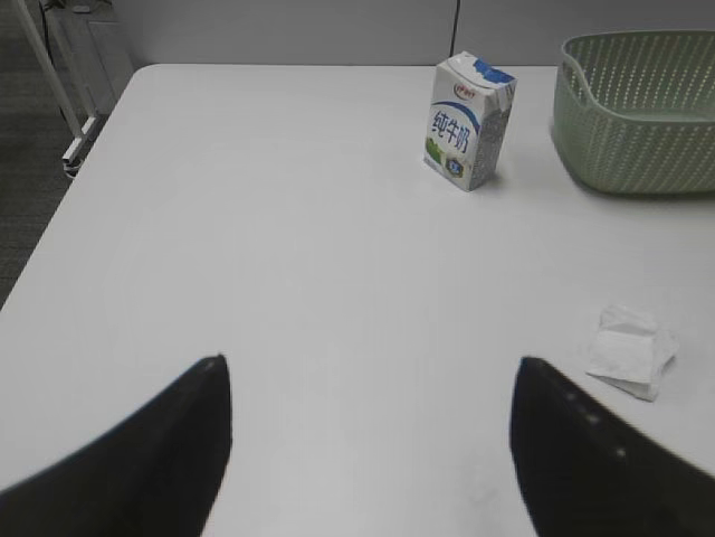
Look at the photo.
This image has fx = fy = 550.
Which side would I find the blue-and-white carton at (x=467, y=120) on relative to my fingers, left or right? Right
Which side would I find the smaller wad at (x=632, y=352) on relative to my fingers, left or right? Right
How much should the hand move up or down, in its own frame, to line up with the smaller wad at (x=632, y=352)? 12.7 cm down
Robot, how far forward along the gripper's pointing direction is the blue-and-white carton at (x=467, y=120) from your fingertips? 38.6 cm
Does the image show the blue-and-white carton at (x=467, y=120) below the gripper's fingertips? No
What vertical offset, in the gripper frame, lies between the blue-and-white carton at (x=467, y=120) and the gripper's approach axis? 1.3 cm up
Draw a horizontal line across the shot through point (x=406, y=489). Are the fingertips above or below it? Above
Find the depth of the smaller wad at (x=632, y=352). 38.4 cm
